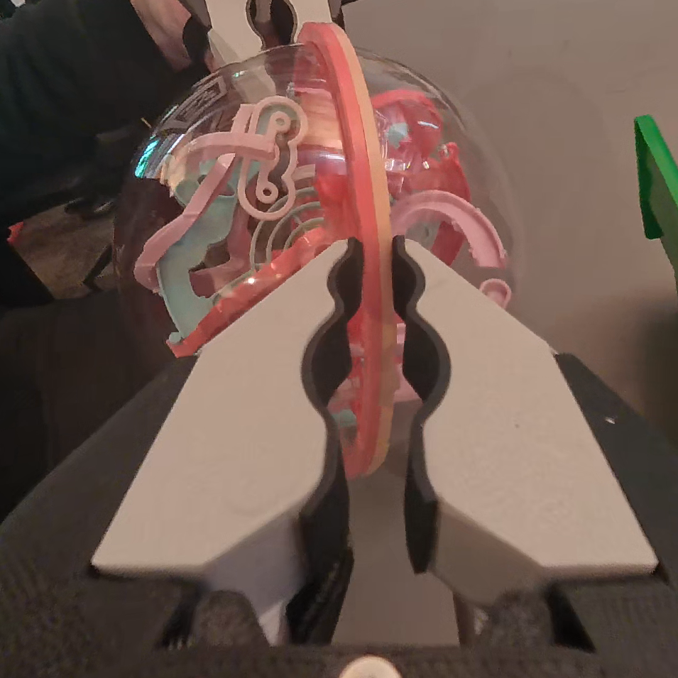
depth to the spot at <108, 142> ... 460 mm
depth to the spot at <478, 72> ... 408 mm
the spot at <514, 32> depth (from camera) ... 419 mm
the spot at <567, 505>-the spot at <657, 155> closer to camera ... The spot at <567, 505>
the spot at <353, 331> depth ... 154 mm
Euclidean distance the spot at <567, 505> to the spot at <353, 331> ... 90 mm
